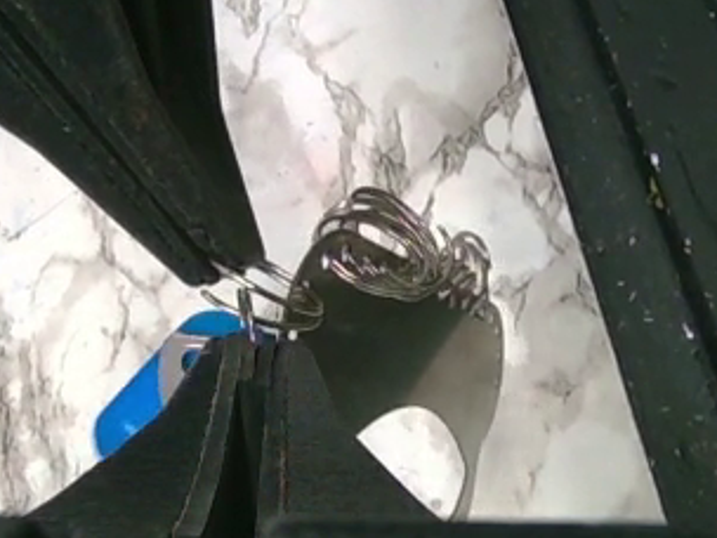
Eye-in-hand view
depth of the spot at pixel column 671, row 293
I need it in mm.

approximately 323 millimeters

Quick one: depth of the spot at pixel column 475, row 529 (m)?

approximately 0.034 meters

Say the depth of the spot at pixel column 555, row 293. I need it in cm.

approximately 33.2 centimeters

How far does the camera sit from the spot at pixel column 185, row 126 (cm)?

approximately 14.2 centimeters

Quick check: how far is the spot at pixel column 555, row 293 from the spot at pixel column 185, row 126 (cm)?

approximately 21.5 centimeters

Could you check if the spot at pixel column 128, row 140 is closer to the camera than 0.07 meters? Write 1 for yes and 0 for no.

0

